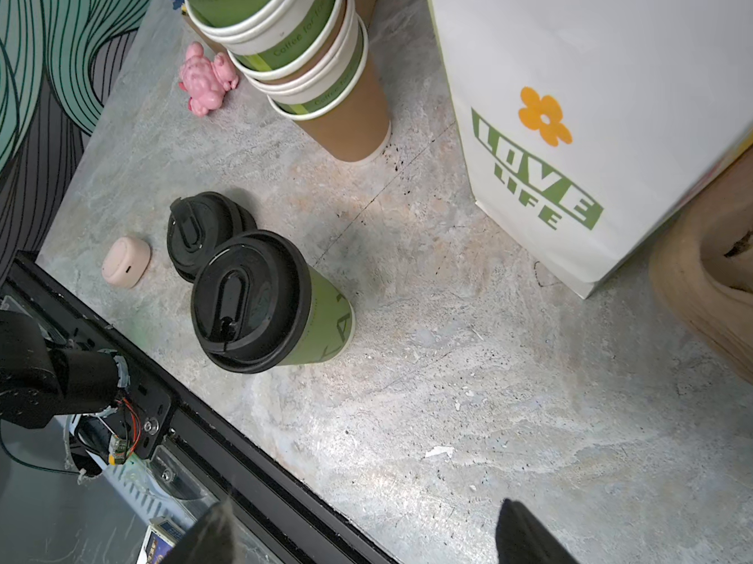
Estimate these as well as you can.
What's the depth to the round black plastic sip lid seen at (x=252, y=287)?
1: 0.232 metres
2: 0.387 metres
1
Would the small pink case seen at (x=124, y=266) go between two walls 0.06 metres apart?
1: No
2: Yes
2
